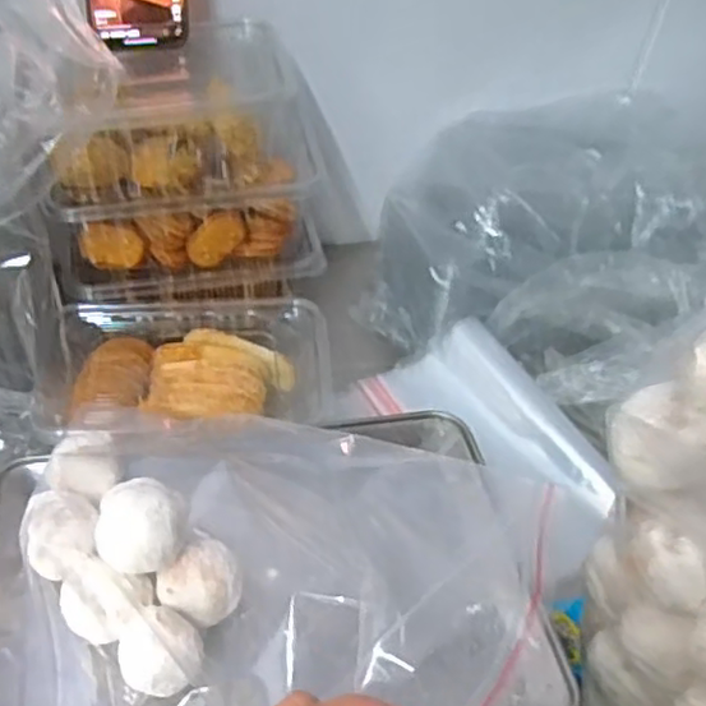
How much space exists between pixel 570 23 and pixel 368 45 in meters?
0.19

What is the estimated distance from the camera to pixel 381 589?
1.400 ft

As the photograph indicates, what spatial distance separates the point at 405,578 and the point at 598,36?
620 mm

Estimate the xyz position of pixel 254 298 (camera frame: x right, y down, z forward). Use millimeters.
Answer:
(-99, -44, 776)

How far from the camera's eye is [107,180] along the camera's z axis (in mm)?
661

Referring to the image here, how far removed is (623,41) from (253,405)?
48.4cm

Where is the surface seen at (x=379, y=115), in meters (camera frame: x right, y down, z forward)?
(0.017, -0.234, 0.918)

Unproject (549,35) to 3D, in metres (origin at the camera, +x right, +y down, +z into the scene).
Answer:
(0.175, -0.286, 0.877)

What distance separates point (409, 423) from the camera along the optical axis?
1.856 ft

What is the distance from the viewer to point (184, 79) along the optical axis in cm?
71.6

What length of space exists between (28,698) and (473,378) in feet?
1.56

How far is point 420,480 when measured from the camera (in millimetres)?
414

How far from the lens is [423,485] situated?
0.41m

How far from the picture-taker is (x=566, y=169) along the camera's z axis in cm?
75.1

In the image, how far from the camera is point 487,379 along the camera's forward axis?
73.6cm

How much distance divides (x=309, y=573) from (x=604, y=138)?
0.59 meters

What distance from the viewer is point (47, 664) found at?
400mm
